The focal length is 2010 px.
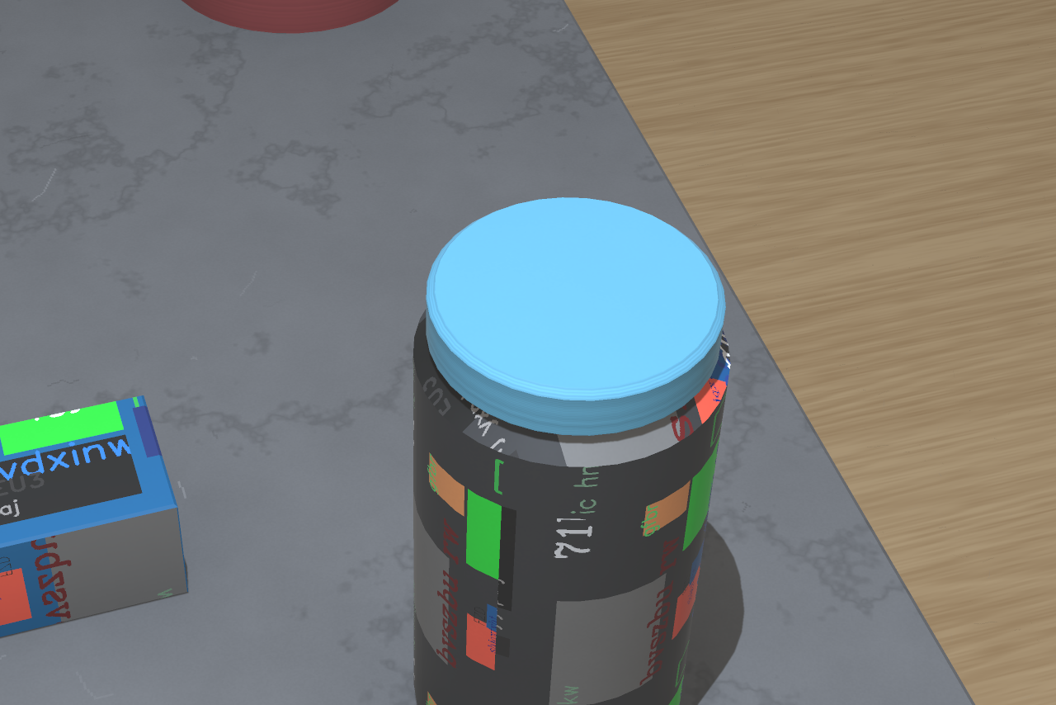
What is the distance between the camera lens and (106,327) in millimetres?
668

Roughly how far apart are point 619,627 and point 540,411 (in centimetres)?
7.7

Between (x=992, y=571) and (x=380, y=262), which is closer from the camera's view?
(x=380, y=262)

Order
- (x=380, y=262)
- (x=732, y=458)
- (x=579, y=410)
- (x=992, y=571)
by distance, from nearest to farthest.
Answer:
(x=579, y=410) < (x=732, y=458) < (x=380, y=262) < (x=992, y=571)

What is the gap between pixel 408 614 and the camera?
58.6cm

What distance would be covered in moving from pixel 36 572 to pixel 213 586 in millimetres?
54

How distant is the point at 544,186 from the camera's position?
2.394ft

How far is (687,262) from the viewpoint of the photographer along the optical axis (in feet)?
1.540

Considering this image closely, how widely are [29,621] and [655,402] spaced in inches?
8.77

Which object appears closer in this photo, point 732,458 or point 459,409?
point 459,409

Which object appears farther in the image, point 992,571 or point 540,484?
point 992,571

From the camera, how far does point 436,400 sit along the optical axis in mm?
460

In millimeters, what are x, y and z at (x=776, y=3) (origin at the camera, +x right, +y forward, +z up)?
(287, 2317, 402)

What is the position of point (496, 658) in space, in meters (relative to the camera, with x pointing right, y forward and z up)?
(-0.008, 0.502, -0.076)

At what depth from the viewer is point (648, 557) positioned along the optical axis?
1.569 feet

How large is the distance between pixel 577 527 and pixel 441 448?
0.036 meters

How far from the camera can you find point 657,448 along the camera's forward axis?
0.452 m

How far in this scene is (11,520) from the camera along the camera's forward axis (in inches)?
21.85

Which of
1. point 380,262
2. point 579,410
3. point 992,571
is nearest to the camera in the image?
point 579,410

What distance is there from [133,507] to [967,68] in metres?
1.819

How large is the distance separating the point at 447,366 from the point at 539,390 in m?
0.026

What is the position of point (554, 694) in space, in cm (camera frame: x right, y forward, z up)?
(0.7, 50.7, -8.6)

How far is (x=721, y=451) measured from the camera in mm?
637
